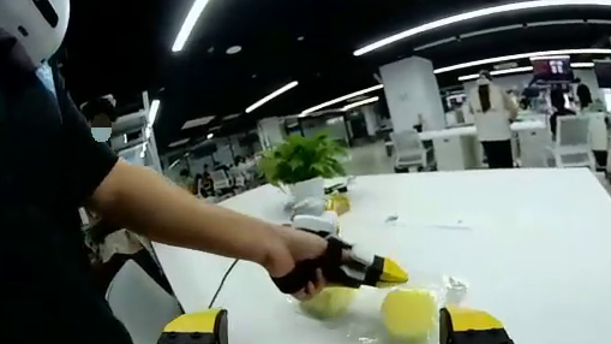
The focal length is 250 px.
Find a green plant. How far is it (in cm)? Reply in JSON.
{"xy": [299, 159], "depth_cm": 98.0}
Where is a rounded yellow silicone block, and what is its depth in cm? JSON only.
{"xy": [408, 309], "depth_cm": 30.9}
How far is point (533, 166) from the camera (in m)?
2.24
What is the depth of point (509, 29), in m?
3.25
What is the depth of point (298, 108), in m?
5.38
